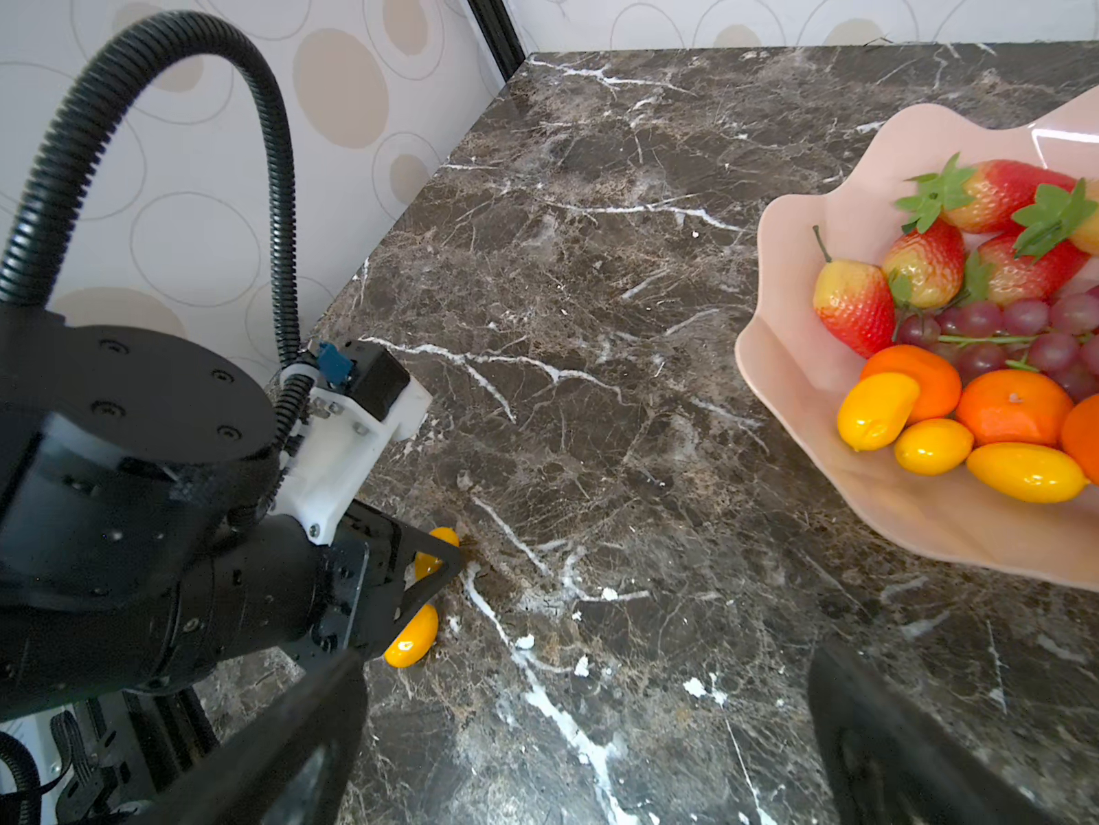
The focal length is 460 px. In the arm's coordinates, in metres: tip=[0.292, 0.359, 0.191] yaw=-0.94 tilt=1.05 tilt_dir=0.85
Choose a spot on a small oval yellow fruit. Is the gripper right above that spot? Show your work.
Small oval yellow fruit: pixel (871, 416)
Spot straight below the gripper: (708, 689)
Offset right in the image: about 0.097 m
Offset up in the image: about 0.102 m
Image right, in the arm's axes = (cos(yaw), sin(yaw)) = (cos(-0.94), sin(-0.94)) = (0.590, -0.808)
Image up, in the arm's axes = (-sin(yaw), cos(yaw)) = (0.808, 0.590)
Move = offset right * image right + offset up * image up = 0.097 * (0.590, -0.808) + 0.102 * (0.808, 0.590) = (0.140, -0.018) m
Target = tip + move = (0.292, 0.359) + (0.140, -0.018) = (0.432, 0.341) m
Distance to move = sqrt(0.140^2 + (-0.018)^2) = 0.141 m
Lined up (within 0.02 m)? 0.141 >= 0.02, so no
